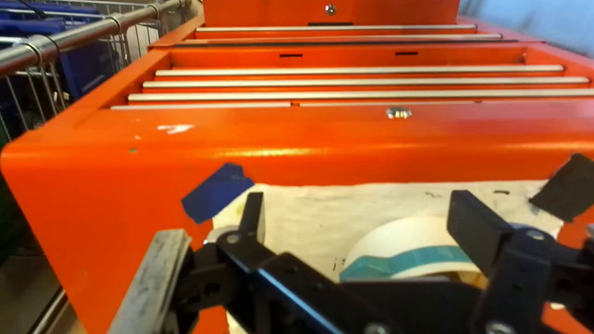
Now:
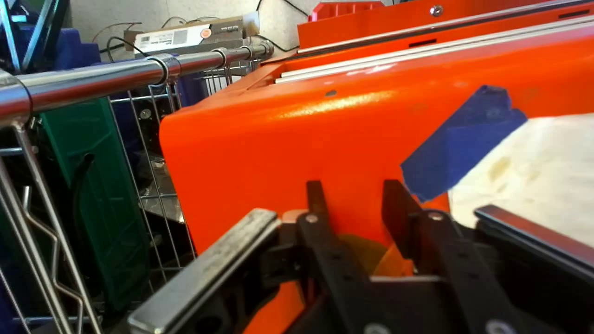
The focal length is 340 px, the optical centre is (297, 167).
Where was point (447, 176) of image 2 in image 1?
[211, 210]
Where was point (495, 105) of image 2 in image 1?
[236, 173]
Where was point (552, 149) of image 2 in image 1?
[270, 201]
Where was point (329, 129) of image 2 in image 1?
[130, 174]
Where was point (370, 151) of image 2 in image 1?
[160, 190]
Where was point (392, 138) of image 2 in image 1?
[173, 184]
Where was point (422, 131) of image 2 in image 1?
[192, 182]
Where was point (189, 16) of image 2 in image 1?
out of view
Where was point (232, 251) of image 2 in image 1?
on the gripper
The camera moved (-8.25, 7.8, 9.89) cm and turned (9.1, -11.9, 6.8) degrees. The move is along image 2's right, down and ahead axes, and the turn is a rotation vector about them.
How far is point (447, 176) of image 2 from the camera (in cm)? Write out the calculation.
In image 1: (211, 210)
Lens distortion: small
Without the rotation = (211, 210) rotated by (-9.1, 11.9, -6.8) degrees = (291, 270)
Disparity in x = 291 - 447 = -156 px
Pixels from centre = 291 - 297 = -6 px
Depth = (focal length * move right - pixels from centre * move ahead) / disparity = (340 * (-8.25) - (-6) * 9.89) / (-156) = (-2805 - (-59.34)) / (-156) = -2745.66 / (-156) = 17.6 cm
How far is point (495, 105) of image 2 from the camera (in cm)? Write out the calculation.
In image 1: (236, 173)
Lens distortion: small
Without the rotation = (236, 173) rotated by (-9.1, 11.9, -6.8) degrees = (311, 230)
Disparity in x = 311 - 495 = -184 px
Pixels from centre = 311 - 297 = 14 px
Depth = (focal length * move right - pixels from centre * move ahead) / disparity = (340 * (-8.25) - 14 * 9.89) / (-184) = (-2805 - 138.46) / (-184) = -2943.46 / (-184) = 16.0 cm
